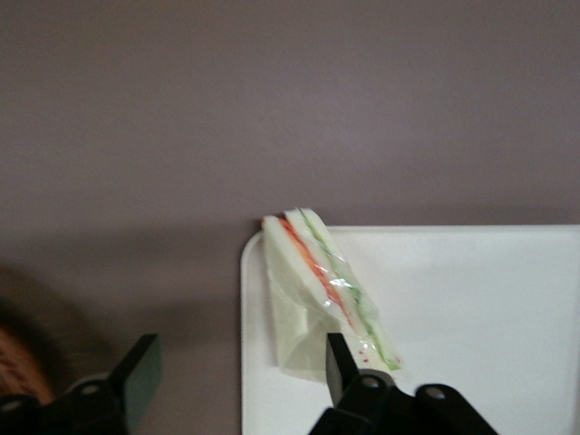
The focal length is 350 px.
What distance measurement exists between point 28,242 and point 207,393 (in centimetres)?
20.4

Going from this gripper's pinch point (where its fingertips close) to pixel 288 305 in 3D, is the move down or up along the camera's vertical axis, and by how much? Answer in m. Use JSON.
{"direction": "down", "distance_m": 0.022}

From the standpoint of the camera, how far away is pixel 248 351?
0.323 m

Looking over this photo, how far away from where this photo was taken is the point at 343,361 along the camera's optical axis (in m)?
0.123

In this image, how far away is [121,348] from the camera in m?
0.310

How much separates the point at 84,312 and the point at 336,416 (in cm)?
28.8

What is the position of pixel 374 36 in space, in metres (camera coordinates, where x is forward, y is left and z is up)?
(0.312, -0.073, 0.165)

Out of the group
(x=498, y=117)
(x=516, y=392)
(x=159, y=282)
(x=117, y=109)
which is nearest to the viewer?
(x=117, y=109)

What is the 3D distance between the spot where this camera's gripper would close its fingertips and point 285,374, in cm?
19.2

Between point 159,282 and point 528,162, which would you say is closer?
point 159,282

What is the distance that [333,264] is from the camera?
1.008 ft

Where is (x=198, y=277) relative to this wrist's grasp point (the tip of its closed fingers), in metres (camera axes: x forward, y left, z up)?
(0.150, 0.071, 0.003)

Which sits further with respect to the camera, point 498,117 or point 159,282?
point 498,117

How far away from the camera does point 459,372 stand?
36.2cm

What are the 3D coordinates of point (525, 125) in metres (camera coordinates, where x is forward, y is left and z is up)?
(0.343, -0.229, 0.095)

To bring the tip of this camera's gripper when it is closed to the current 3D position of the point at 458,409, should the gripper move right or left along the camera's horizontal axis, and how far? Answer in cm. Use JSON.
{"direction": "right", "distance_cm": 5.7}

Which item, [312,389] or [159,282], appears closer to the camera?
[159,282]

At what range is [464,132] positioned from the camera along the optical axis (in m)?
0.335

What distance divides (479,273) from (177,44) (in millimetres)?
352

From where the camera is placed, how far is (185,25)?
0.287 metres

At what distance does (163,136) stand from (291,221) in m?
0.130

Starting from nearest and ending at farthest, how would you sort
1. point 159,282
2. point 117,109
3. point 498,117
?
point 117,109 < point 159,282 < point 498,117

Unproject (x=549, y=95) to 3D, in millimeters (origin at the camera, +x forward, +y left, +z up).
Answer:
(343, -252, 124)

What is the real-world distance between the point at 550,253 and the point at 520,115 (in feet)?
0.477

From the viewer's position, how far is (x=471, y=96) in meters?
0.332

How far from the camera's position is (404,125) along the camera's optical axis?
0.325 m

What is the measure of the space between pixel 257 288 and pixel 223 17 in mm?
233
